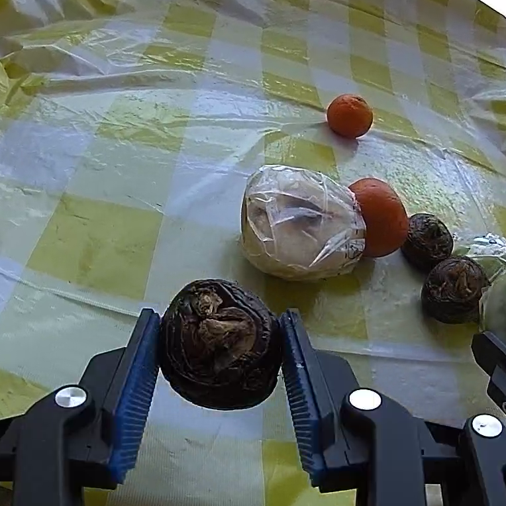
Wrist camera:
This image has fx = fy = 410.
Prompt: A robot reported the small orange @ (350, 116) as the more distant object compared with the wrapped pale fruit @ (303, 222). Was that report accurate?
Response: yes

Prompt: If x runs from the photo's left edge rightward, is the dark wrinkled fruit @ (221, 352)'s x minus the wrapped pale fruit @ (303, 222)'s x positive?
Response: no

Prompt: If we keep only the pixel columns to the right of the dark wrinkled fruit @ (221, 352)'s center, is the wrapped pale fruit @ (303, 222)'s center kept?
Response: yes

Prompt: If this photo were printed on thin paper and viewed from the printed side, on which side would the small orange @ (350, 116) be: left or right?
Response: right

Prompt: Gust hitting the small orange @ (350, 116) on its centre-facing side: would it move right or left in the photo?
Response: right

